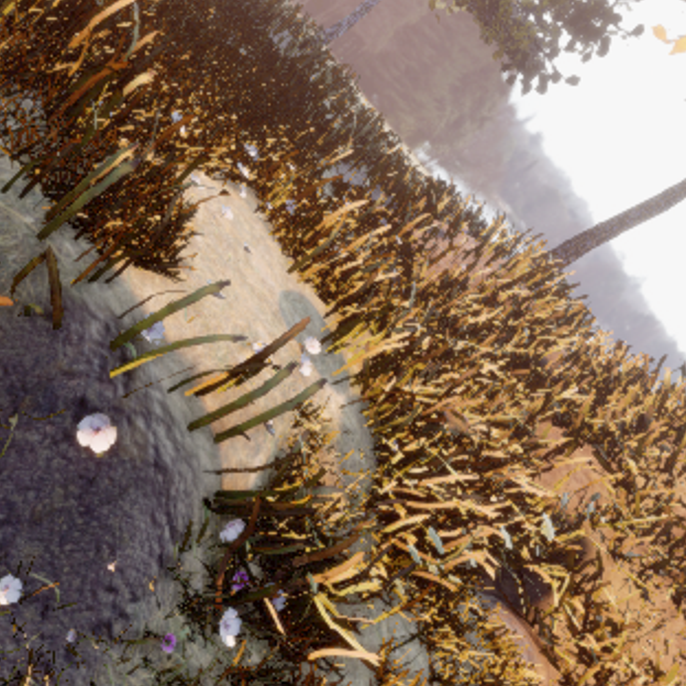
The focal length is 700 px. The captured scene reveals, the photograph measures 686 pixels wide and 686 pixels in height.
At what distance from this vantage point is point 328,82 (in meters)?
20.3

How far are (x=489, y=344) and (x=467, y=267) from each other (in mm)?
1861

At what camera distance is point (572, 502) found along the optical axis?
1393 centimetres

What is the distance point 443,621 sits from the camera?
29.6ft

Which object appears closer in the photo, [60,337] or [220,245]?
[60,337]

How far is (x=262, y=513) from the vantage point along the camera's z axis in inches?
226

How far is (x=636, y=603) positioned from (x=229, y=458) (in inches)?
381

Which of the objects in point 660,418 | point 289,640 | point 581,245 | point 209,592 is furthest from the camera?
point 581,245

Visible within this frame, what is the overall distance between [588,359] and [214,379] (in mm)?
13186

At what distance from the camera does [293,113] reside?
15.2 metres

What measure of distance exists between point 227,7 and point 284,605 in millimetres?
16260

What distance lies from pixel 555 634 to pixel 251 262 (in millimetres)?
8222

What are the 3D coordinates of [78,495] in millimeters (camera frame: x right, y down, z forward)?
(-1891, 1093, 4753)

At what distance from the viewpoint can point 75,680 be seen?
445 centimetres

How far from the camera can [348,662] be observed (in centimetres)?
706

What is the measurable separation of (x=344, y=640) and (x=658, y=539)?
9.29 meters

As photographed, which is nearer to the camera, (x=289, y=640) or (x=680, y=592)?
(x=289, y=640)

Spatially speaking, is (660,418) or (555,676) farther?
(660,418)

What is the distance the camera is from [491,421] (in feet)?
39.4

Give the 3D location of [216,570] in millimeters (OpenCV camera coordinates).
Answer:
(-1112, 1950, 5971)

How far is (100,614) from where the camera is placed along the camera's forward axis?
4.63 m

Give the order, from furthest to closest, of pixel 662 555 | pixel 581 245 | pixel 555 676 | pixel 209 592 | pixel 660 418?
pixel 581 245 > pixel 660 418 > pixel 662 555 > pixel 555 676 > pixel 209 592

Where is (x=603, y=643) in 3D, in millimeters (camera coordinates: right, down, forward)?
(3723, 4486, 11687)
